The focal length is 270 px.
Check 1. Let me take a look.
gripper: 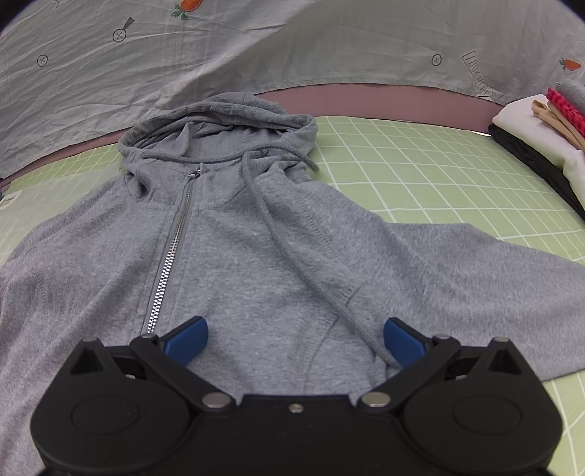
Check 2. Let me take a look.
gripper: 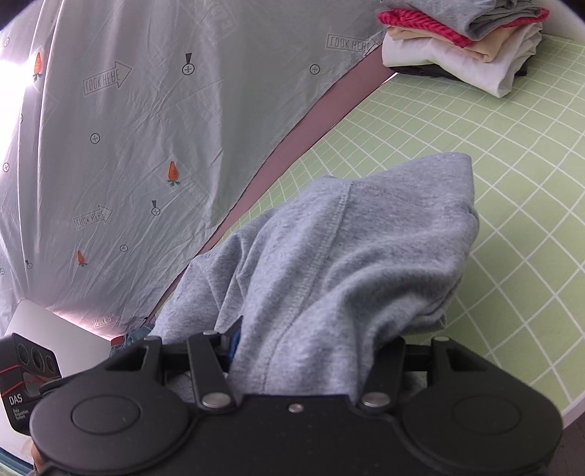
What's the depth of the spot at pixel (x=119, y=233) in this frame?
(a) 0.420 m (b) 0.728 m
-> b
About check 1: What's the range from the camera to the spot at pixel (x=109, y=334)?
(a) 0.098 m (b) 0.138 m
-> b
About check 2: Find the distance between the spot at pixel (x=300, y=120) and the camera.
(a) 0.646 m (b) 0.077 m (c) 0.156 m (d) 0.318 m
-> a
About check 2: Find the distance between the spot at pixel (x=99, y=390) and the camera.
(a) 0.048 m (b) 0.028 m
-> a
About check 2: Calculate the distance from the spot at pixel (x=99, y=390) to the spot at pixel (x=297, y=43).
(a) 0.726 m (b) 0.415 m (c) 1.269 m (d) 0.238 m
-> a
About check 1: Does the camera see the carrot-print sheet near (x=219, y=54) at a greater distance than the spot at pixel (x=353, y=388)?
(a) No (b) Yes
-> b
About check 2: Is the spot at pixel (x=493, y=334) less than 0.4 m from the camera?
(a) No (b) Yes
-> b
